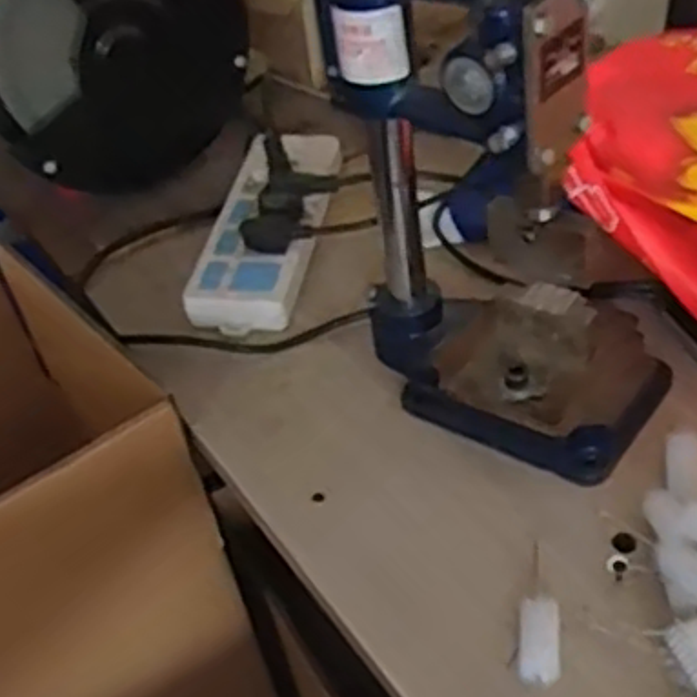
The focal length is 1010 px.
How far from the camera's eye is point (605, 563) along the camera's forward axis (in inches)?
21.63

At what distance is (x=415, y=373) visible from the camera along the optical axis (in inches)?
26.74

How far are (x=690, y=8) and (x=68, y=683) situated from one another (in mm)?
710

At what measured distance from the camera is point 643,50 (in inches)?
30.03

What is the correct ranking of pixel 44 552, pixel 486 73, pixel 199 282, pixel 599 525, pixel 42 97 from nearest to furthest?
1. pixel 486 73
2. pixel 599 525
3. pixel 44 552
4. pixel 199 282
5. pixel 42 97

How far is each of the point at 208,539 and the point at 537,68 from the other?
415 mm

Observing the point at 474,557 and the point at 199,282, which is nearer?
the point at 474,557

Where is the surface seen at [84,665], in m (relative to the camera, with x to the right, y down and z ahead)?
(-0.181, 0.219, 0.702)

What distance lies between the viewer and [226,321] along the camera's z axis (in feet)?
2.519

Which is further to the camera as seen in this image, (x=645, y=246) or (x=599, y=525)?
(x=645, y=246)

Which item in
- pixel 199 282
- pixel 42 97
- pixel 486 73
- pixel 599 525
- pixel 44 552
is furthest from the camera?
pixel 42 97

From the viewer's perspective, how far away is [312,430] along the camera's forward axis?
69.5cm

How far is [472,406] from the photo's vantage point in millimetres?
632

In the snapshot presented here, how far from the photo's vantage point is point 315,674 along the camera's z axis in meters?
0.873

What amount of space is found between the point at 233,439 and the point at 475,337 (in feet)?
0.584

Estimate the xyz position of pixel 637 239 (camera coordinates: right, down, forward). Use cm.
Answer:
(19.1, -7.1, 65.7)

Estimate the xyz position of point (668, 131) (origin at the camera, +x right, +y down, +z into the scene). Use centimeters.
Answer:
(21.2, -14.2, 65.9)

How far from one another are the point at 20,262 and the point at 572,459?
486 millimetres

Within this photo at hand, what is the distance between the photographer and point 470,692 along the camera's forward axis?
532mm

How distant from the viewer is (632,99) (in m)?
0.691

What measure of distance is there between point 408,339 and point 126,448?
199 mm

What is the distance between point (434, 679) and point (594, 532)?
0.405 feet

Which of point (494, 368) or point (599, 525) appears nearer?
point (599, 525)
